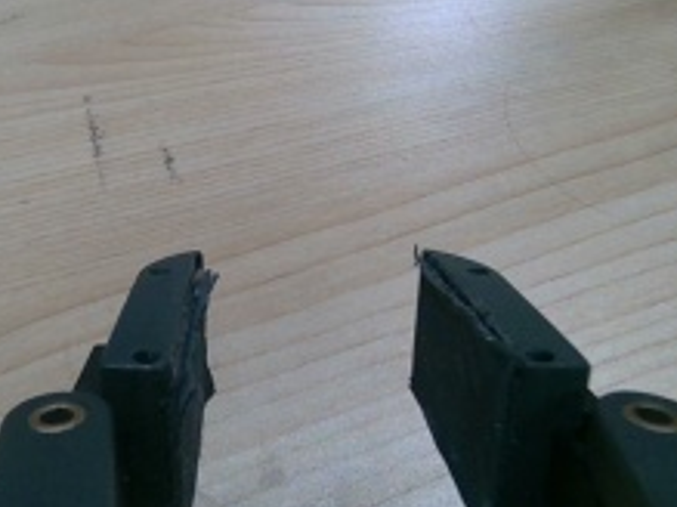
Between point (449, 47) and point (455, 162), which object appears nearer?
point (455, 162)

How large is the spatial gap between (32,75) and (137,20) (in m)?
0.04

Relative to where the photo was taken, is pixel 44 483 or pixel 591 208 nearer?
pixel 44 483

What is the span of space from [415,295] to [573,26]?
0.13 m

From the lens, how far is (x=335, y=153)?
20.9 cm

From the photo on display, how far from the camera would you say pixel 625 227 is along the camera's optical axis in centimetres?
20.0

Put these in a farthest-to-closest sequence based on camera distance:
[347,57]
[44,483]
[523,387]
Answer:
[347,57] → [523,387] → [44,483]

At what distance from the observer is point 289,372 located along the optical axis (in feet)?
0.54

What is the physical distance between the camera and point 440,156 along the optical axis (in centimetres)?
21.2

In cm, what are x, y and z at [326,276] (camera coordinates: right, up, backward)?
(-0.4, -0.6, -18.3)

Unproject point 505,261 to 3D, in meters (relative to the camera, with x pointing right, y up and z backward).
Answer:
(0.044, -0.002, -0.190)

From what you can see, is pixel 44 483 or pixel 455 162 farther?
pixel 455 162

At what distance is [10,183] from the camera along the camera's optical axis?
0.634ft

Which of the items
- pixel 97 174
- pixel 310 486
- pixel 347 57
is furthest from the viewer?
pixel 347 57

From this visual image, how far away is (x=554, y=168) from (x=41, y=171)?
0.510 ft

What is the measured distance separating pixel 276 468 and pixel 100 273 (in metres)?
0.07

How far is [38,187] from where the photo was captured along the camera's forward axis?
19.4 centimetres

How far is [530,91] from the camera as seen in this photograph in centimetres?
23.1

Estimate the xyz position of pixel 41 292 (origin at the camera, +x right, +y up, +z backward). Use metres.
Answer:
(-0.080, -0.010, -0.173)

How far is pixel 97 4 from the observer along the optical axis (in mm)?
247

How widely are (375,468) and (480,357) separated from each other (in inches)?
3.02

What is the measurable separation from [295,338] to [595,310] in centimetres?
7.7

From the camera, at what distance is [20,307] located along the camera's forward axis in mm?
169
